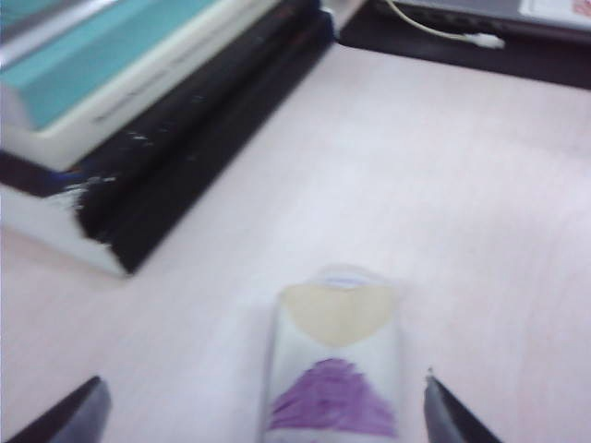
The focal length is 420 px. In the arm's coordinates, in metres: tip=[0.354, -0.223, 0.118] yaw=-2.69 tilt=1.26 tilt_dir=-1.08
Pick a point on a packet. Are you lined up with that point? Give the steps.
Packet: pixel (335, 369)
Going straight down, the gripper lands: below the image
Offset right in the image: about 0.015 m
Offset up in the image: about 0.033 m
Image right, in the arm's axes = (cos(yaw), sin(yaw)) = (cos(-2.69), sin(-2.69)) = (-0.900, -0.436)
Image up, in the arm's axes = (-sin(yaw), cos(yaw)) = (0.436, -0.900)
Move = offset right * image right + offset up * image up = 0.015 * (-0.900, -0.436) + 0.033 * (0.436, -0.900) = (0.001, -0.036) m
Target = tip + move = (0.354, -0.223) + (0.001, -0.036) = (0.355, -0.259) m
Length of the move = sqrt(0.001^2 + (-0.036)^2) = 0.036 m
Lined up (within 0.02 m)? 0.036 >= 0.02, so no
